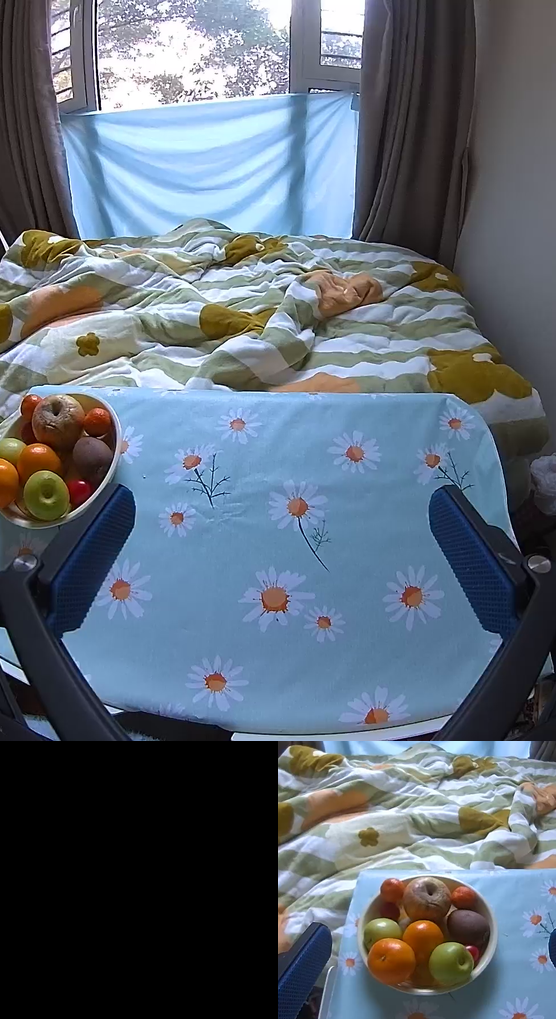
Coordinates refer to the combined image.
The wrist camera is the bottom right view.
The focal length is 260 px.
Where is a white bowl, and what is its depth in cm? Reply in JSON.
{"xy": [488, 914], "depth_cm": 37.2}
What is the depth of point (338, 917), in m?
0.579
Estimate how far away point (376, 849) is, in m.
0.793
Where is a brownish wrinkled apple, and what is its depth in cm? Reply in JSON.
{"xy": [427, 894], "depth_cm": 36.4}
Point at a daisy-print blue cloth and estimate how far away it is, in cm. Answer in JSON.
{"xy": [528, 1015], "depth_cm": 28.2}
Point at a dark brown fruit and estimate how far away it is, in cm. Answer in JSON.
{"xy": [467, 927], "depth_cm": 34.7}
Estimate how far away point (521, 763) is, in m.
1.281
